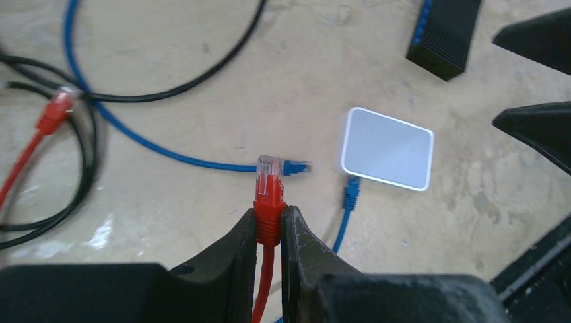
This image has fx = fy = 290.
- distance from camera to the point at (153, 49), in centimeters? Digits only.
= 27
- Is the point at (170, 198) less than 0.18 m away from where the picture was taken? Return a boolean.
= false
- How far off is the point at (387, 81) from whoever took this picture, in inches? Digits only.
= 13
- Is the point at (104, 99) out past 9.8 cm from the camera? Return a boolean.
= true
